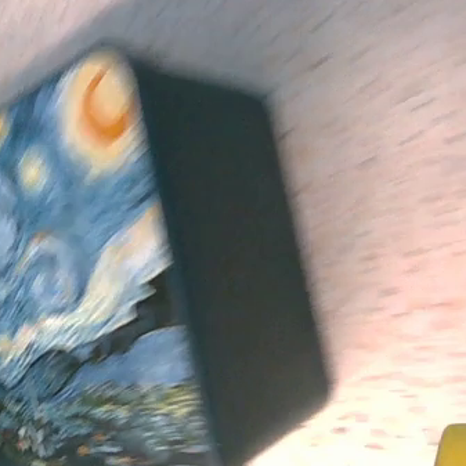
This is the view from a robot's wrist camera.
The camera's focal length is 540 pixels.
<question>In a coordinate system for this image where y increases upward, would the yellow moon get a lower y value than the swirl-painted box lid?</question>
<answer>no</answer>
<question>Sorting by position in the frame with the highest in the image listed first, which of the swirl-painted box lid or the yellow moon comes first?</question>
<answer>the yellow moon</answer>
<question>To centre the yellow moon in the photo, should the yellow moon be slid left or right, as seen from the camera?</question>
<answer>right</answer>
